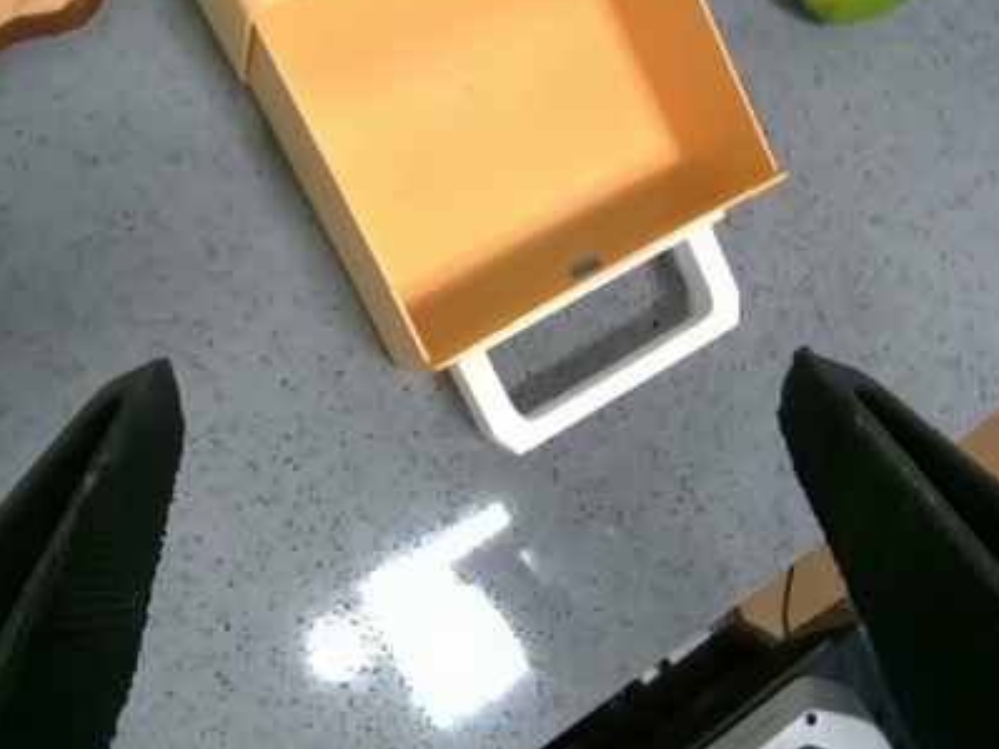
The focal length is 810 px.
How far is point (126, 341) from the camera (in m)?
0.36
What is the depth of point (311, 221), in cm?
38.1
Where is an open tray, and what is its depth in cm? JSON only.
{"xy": [507, 144], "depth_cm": 40.6}
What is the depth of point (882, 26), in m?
0.47
